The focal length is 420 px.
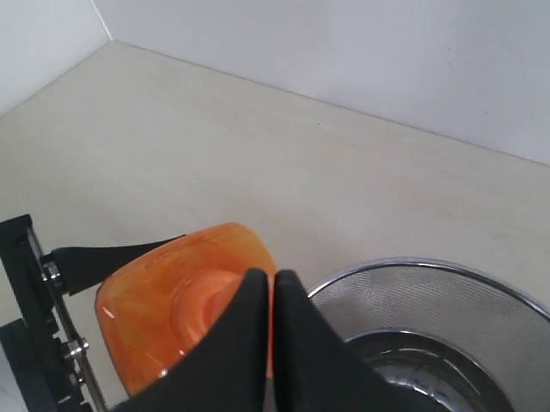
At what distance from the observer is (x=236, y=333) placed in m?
0.083

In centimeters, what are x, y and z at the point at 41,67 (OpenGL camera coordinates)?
(-39.6, 20.7, -73.0)

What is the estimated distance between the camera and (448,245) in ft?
1.354

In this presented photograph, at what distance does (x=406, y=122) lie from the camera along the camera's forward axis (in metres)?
0.525

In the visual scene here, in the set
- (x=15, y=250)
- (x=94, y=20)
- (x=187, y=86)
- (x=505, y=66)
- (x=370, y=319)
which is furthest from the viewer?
(x=94, y=20)

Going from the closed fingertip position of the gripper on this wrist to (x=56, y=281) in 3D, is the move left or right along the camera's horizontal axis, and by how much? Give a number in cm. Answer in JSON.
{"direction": "left", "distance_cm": 10.8}

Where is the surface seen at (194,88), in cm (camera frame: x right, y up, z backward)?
(-12.6, 15.9, -67.7)

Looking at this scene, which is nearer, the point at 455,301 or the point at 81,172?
the point at 455,301

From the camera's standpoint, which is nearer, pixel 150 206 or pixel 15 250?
pixel 15 250

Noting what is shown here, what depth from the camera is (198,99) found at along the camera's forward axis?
2.142 feet

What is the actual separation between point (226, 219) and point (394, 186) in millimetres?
193

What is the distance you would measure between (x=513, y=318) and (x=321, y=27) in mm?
353

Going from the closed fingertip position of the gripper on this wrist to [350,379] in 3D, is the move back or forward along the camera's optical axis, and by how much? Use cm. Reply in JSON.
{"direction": "back", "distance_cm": 5.1}

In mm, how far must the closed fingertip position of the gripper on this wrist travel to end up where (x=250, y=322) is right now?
34

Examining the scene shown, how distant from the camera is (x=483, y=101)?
0.444 m

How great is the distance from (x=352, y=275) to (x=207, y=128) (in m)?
0.355

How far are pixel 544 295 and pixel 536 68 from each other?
20.1 cm

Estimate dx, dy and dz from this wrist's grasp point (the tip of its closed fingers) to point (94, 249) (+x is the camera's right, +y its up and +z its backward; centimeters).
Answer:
(-9.1, 0.1, -9.7)

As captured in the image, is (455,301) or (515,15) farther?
(515,15)

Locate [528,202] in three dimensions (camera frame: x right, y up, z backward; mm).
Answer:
(254, -15, -428)

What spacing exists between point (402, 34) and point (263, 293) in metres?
0.406

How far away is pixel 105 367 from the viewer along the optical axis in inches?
15.59

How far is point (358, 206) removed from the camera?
18.20 inches

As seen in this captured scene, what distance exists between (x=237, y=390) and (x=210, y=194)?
1.503ft

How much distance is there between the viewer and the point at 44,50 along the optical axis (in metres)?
0.721

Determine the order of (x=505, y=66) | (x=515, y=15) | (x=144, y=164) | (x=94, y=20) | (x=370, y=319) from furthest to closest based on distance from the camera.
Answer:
1. (x=94, y=20)
2. (x=144, y=164)
3. (x=505, y=66)
4. (x=515, y=15)
5. (x=370, y=319)

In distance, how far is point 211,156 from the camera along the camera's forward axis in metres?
0.560
